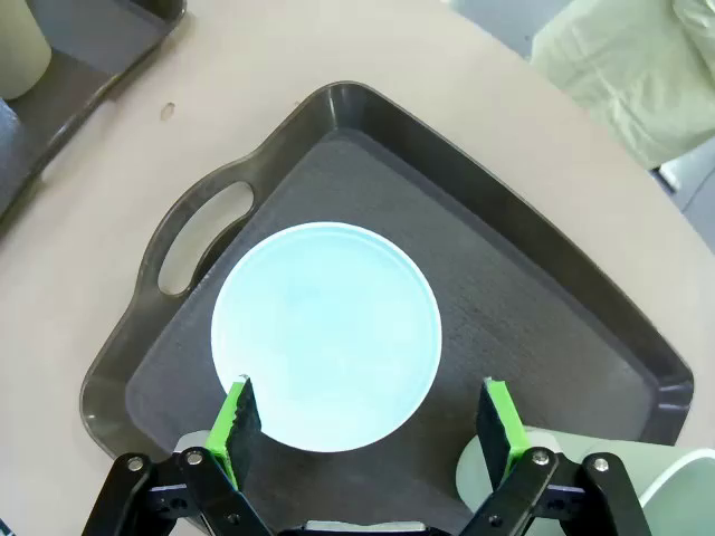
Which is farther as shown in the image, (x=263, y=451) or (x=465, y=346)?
(x=465, y=346)

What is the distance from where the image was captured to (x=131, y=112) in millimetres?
250

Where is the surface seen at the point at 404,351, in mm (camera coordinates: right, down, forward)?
(21, 37, 196)

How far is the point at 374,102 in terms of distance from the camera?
0.807ft

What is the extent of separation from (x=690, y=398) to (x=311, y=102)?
378 millimetres

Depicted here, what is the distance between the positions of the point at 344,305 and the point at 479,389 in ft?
0.382

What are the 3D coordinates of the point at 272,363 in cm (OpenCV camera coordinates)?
(-4.3, 4.2, 18.9)

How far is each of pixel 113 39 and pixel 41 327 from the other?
0.239 meters

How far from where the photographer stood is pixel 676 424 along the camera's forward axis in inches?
9.89

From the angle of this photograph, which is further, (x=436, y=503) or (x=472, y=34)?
(x=472, y=34)

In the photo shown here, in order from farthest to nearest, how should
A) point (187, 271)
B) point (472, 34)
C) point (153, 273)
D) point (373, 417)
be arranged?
point (472, 34) → point (187, 271) → point (153, 273) → point (373, 417)

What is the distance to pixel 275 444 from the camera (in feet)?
0.751

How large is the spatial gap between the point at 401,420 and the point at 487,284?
117 millimetres

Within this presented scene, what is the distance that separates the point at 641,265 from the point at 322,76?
0.300 meters

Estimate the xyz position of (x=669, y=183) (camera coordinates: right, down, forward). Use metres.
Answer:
(1.169, -0.355, 1.201)

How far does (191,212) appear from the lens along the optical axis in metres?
0.217

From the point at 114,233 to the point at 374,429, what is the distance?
20.6 centimetres

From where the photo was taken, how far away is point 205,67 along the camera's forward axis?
26.1 cm

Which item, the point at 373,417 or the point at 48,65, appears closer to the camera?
the point at 373,417

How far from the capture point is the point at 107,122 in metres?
0.246

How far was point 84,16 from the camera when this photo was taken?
254 mm

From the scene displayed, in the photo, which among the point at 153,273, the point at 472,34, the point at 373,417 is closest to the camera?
the point at 373,417

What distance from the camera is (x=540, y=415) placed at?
255mm
